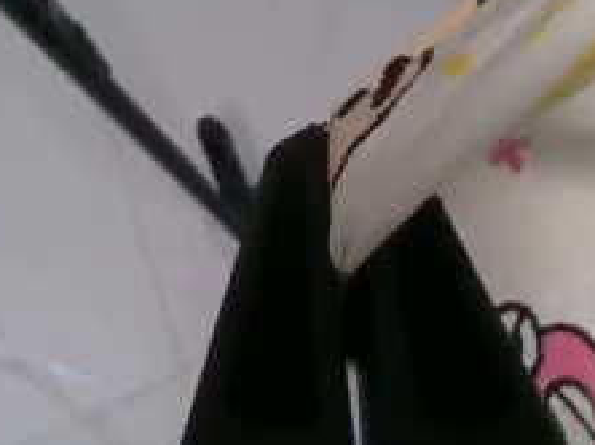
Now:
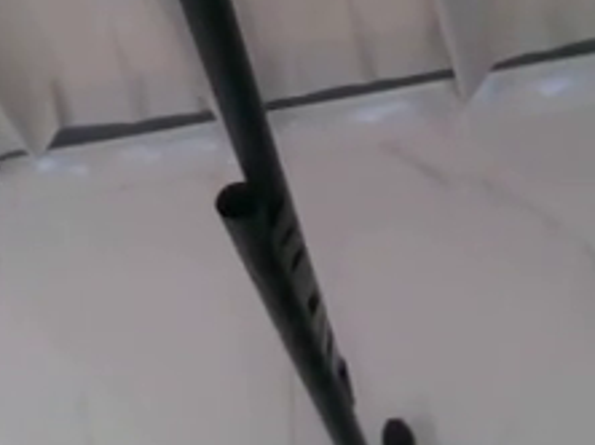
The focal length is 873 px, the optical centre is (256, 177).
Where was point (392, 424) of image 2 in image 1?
[203, 123]
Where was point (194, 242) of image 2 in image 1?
out of view
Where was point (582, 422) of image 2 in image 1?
[365, 67]
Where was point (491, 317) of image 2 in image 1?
[269, 5]
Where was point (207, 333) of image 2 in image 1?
[17, 105]
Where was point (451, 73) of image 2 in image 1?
out of view
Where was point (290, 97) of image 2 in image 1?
out of view
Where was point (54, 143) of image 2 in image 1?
out of view
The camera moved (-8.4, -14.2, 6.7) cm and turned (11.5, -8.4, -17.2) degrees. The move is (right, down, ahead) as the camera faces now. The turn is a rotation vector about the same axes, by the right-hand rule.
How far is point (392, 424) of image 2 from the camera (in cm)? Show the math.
Match in image 1: (203, 123)
Lens distortion: small
With the camera's turn undone = (203, 123) rotated by (-11.5, 8.4, 17.2) degrees = (322, 303)
Parallax in y = 303 - 424 = -121 px
Pixels from centre = 303 - 177 = 126 px
Depth = (focal length * move down - pixels from centre * move ahead) / parallax = (873 * (-14.2) - 126 * 6.7) / (-121) = (-12396.6 - 844.2) / (-121) = -13240.8 / (-121) = 109.4 cm
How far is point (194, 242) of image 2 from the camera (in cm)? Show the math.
Match in image 1: out of view, so can't triangulate
Depth: about 134.3 cm
